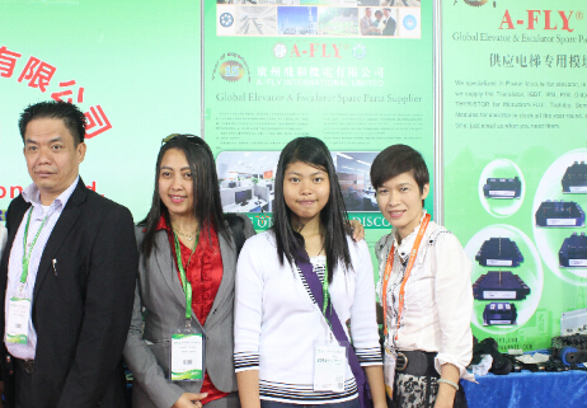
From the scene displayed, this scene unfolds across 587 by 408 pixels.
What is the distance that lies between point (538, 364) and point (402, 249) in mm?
1265

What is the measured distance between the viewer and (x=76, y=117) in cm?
179

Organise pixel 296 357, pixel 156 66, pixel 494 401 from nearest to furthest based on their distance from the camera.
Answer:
1. pixel 296 357
2. pixel 494 401
3. pixel 156 66

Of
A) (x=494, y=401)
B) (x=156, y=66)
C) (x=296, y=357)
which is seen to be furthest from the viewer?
(x=156, y=66)

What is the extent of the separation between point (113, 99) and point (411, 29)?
1639 mm

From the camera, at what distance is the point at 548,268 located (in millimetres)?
3145

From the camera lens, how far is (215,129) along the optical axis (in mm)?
2941

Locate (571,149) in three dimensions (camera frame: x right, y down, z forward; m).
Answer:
(1.55, -0.30, 3.18)

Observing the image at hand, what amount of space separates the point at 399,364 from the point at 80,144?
127cm

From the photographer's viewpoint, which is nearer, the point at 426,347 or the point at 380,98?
the point at 426,347

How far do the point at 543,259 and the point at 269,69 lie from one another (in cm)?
185

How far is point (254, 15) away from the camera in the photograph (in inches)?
116

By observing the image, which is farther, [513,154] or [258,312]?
[513,154]

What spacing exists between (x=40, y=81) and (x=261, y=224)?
4.51ft

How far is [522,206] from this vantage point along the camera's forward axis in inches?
124

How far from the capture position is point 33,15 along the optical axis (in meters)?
2.85

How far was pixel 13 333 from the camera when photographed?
5.25 ft

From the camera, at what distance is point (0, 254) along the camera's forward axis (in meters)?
1.81

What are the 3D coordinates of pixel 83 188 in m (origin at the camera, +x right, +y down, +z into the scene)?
(-0.67, -0.05, 1.74)

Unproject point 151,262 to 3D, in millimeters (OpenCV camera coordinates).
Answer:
(-449, 185, 1730)

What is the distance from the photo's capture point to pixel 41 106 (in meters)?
1.75

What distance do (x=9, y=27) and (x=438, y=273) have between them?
8.19 feet

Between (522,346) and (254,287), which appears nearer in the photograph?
(254,287)
